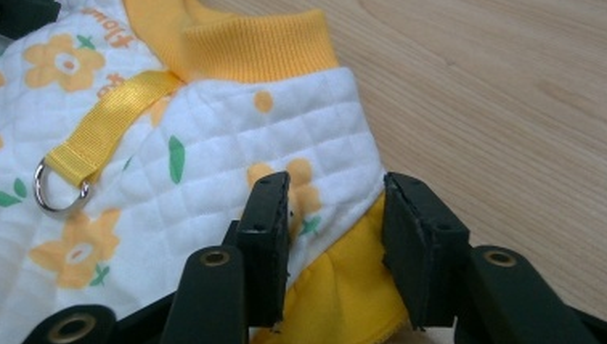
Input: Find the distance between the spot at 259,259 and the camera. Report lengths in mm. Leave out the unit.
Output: 68
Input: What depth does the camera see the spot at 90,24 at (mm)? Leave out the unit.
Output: 143
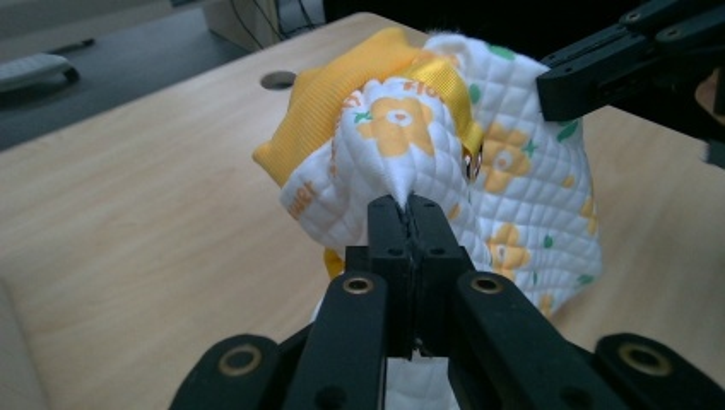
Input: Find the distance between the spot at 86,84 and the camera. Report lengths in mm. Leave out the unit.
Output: 1463
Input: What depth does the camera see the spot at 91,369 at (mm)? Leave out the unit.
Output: 237
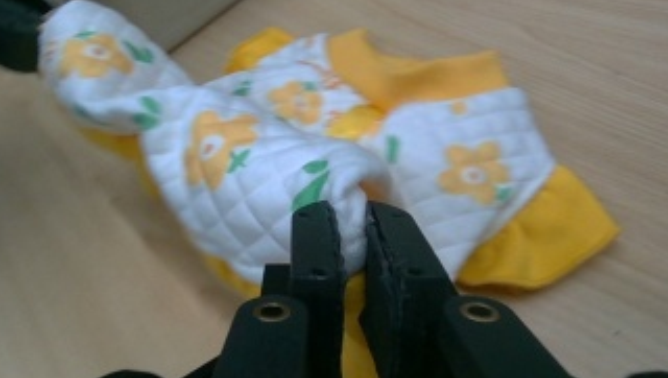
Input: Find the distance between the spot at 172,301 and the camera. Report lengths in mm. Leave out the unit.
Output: 214
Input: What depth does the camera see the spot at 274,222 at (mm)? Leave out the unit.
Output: 127
